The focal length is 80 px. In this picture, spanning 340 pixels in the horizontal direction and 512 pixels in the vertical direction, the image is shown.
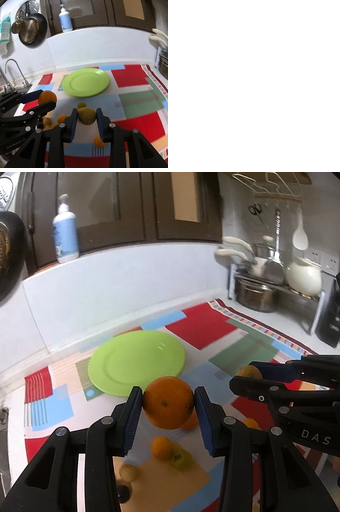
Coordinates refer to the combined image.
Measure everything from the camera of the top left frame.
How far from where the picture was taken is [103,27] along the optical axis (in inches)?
13.18

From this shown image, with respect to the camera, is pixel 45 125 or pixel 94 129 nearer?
pixel 94 129

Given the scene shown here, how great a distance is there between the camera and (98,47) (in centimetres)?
40.6

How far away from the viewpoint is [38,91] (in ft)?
0.484

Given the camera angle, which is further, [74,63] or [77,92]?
[74,63]

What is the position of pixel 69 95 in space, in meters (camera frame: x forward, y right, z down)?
(0.305, -0.056, 0.043)

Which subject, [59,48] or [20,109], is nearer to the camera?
[20,109]

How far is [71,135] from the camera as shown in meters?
0.063

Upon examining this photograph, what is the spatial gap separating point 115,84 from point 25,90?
599mm

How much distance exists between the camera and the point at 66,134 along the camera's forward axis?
0.064 metres

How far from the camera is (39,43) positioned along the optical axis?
0.380 meters

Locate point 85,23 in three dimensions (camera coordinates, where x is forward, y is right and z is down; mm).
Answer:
(376, 7, -365)

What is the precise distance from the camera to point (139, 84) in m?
0.308

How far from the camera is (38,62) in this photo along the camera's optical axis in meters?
0.471

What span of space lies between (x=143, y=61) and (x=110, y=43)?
25.8 centimetres

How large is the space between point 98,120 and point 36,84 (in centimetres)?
50.1

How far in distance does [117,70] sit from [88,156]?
0.425 metres
